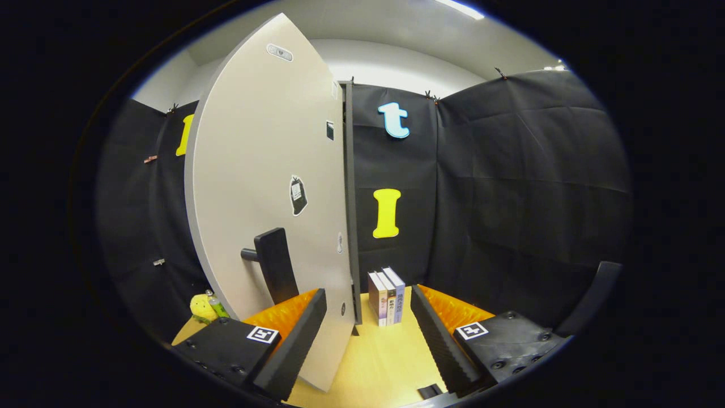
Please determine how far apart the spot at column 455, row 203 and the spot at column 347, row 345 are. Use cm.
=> 85.4 cm
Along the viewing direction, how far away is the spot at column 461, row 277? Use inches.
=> 31.7 in
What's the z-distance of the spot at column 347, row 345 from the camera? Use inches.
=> 19.0 in
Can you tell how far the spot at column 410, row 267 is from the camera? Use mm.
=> 955 mm
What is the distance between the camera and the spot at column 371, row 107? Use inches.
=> 30.8 in
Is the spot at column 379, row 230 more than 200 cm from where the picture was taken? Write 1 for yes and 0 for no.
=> 0
